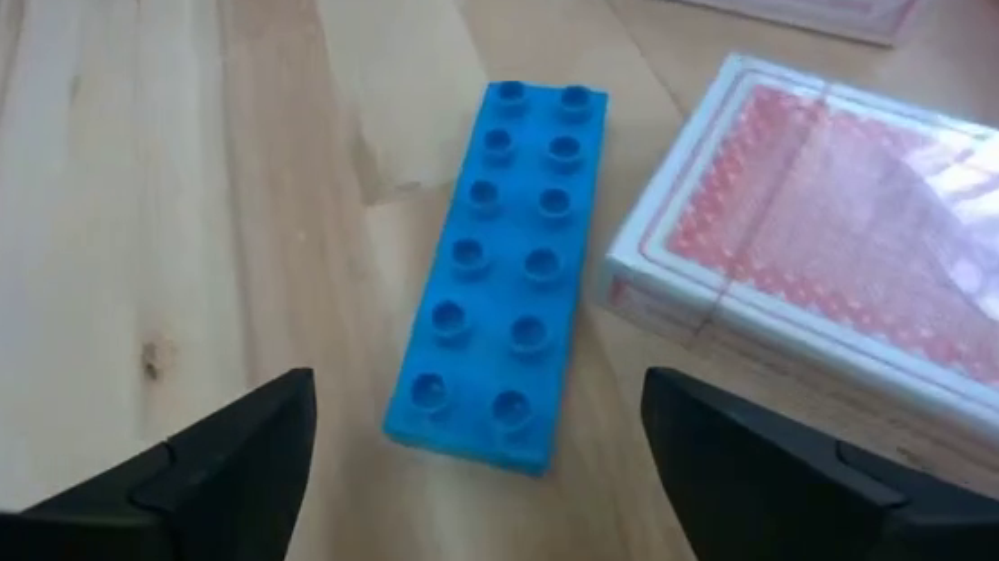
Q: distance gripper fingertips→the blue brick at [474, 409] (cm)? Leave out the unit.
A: 0.5
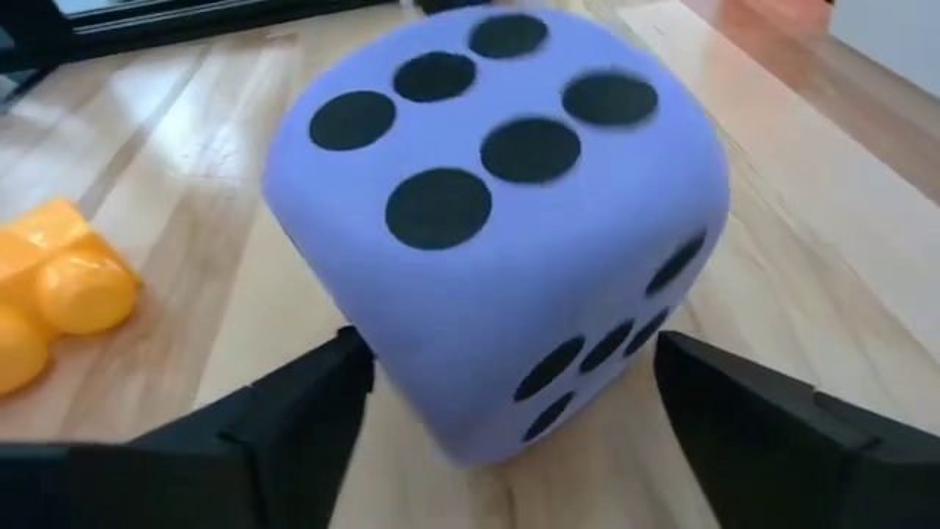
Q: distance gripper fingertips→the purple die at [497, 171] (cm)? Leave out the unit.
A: 4.4
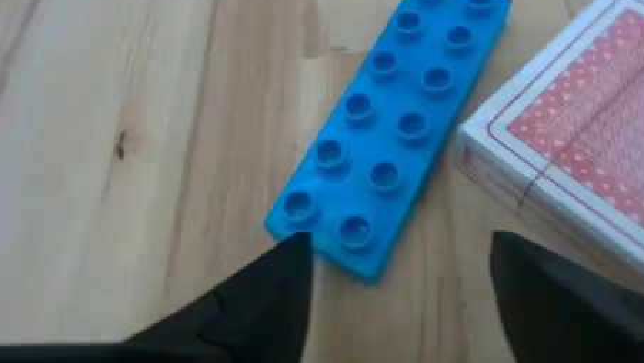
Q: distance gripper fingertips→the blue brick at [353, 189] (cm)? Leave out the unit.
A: 2.1
